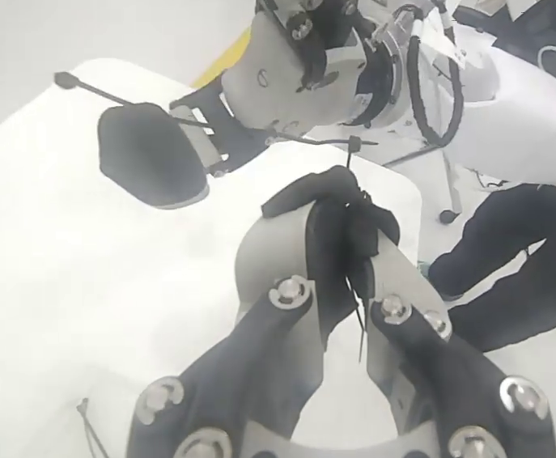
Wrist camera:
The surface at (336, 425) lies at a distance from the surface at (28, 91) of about 60.0 in.
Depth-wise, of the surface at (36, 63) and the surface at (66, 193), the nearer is the surface at (66, 193).
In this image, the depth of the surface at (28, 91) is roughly 56.1 in.
